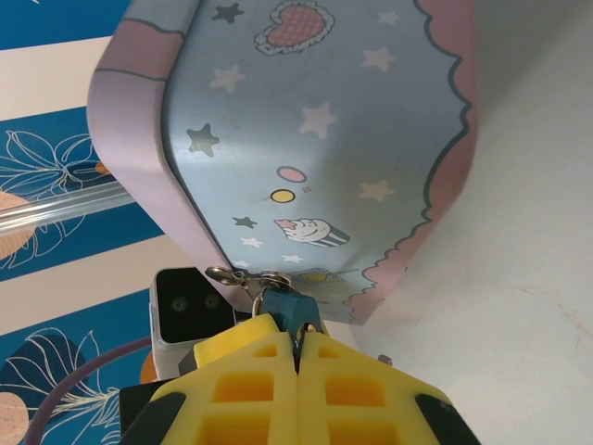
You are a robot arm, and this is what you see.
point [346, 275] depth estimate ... 4.3 in
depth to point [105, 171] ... 30.0 in
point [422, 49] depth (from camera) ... 2.5 in
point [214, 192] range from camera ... 3.1 in
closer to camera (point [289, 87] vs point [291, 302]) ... Point [289, 87]
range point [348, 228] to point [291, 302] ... 1.6 in
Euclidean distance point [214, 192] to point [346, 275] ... 2.0 in
